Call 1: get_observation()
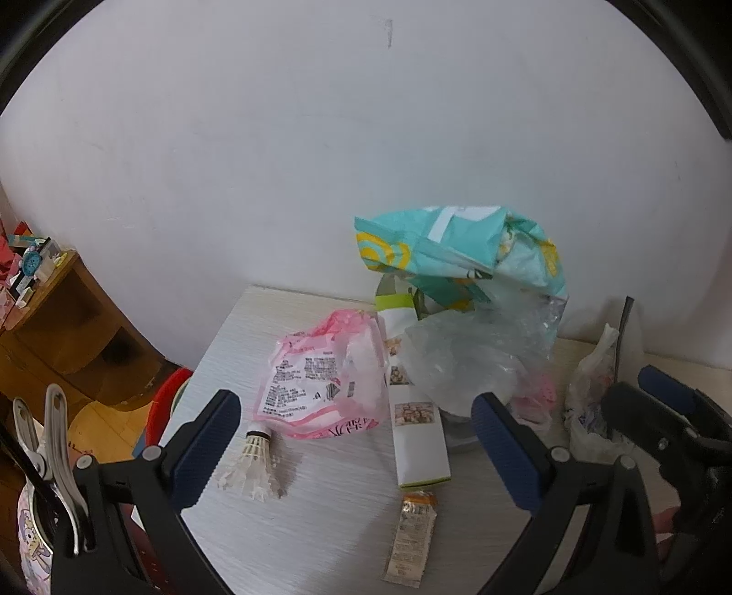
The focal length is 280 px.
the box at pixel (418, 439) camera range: 19 centimeters
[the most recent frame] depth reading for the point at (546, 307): 19 centimeters
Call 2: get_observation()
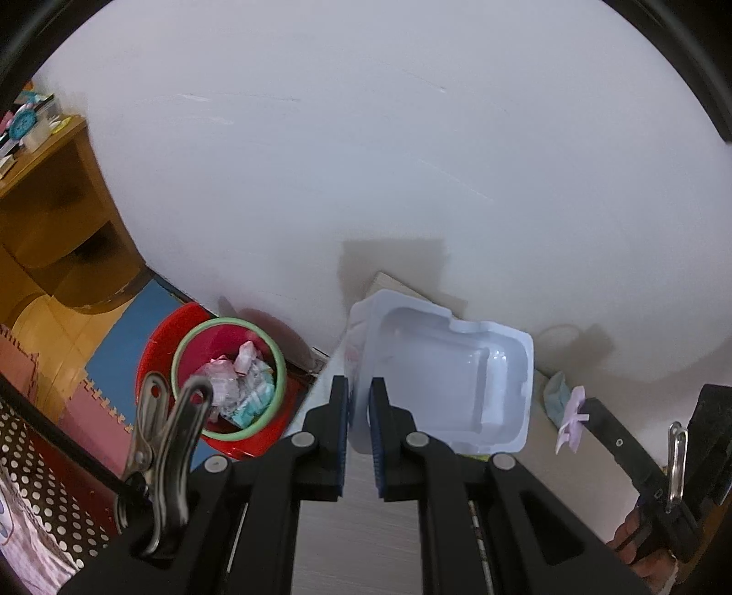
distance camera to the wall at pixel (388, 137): 21 centimeters
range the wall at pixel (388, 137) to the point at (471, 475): 25 centimeters
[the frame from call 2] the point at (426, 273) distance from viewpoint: 33 centimeters
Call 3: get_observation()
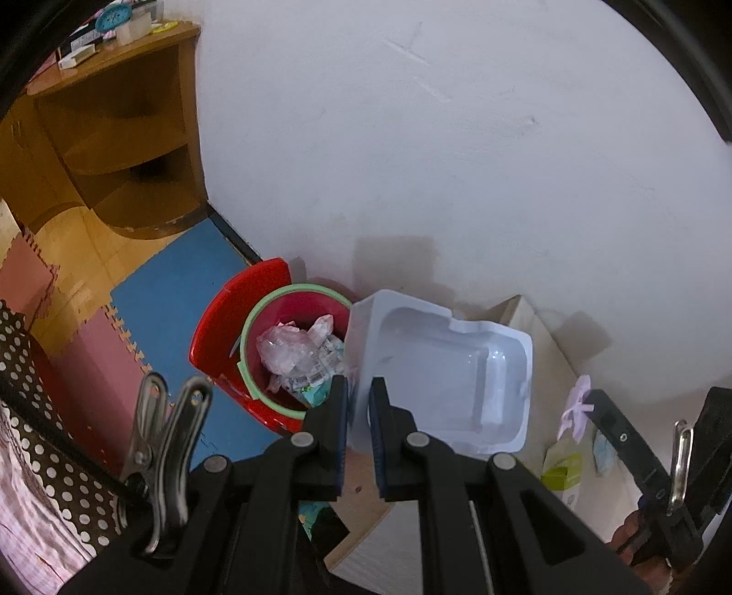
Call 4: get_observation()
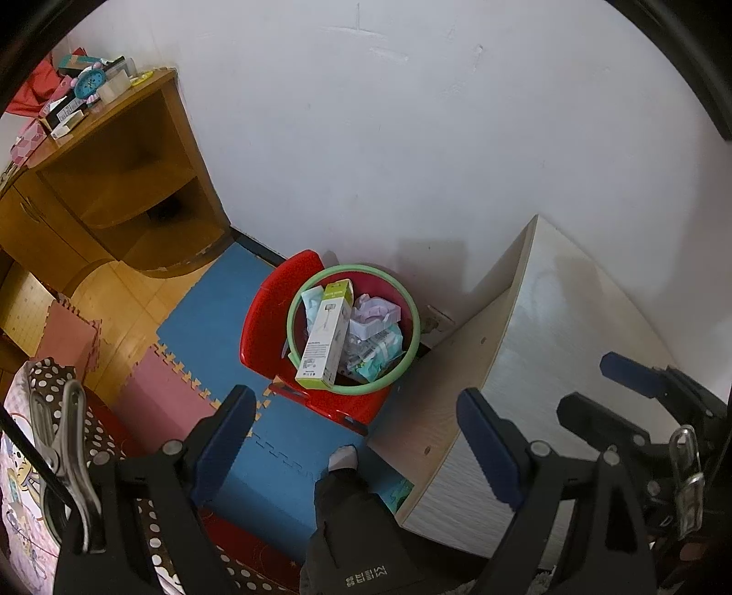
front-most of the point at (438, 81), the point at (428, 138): The point at (438, 81)
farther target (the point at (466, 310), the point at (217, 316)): The point at (217, 316)
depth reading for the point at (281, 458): 85 centimeters
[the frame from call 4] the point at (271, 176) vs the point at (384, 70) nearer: The point at (384, 70)
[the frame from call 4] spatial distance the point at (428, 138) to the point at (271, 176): 39 centimeters
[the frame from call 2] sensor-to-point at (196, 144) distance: 29 centimeters
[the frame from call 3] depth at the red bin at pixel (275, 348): 55 centimeters
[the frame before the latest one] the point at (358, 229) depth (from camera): 48 centimeters
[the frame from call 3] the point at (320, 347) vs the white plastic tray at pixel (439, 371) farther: The point at (320, 347)
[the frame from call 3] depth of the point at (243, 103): 41 centimeters
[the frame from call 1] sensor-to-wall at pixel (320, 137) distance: 23 centimeters
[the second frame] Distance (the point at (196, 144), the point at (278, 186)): 15 centimeters
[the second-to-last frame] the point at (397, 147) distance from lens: 31 centimeters
